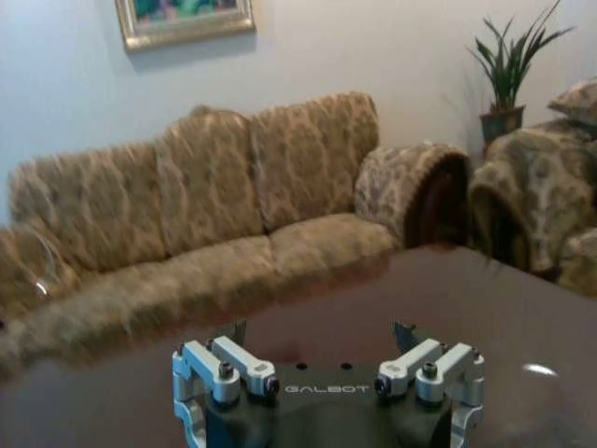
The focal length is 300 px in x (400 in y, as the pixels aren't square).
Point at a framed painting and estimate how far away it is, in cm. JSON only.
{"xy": [150, 22], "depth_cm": 179.7}
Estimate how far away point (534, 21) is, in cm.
217.5
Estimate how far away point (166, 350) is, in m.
0.601
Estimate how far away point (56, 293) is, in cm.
128.8
